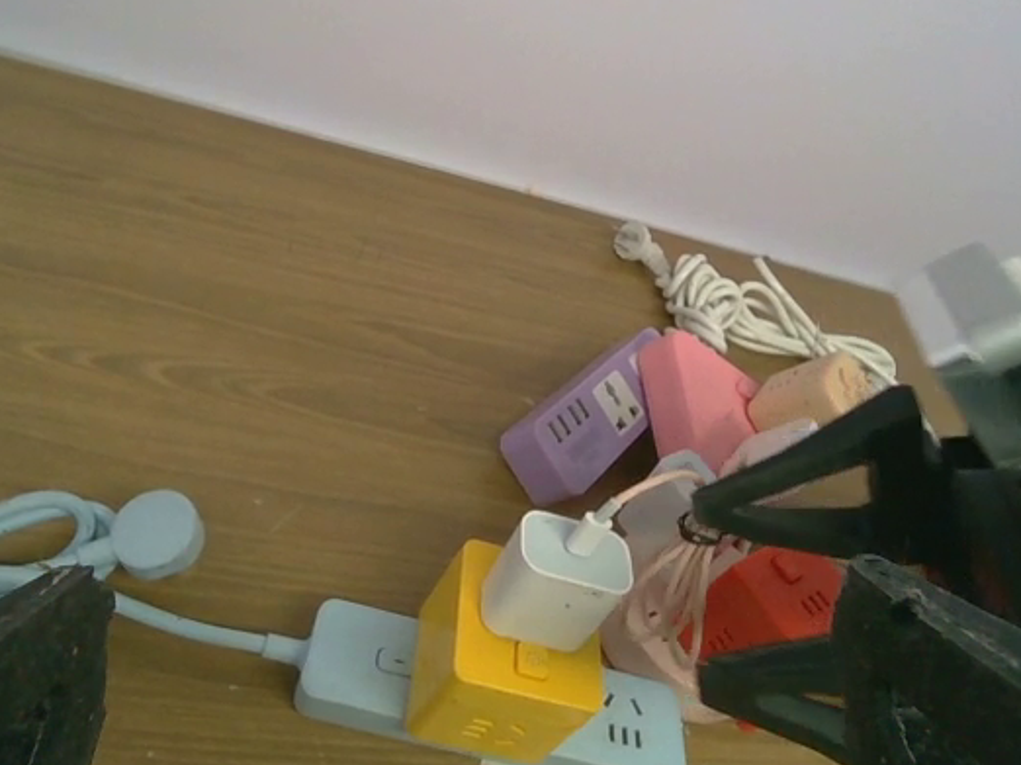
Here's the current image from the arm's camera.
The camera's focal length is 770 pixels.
Between the purple power strip and the plug at 564,572, the one lying at greater depth is the purple power strip.
The width across the plug at 564,572 works out to 4.1cm.
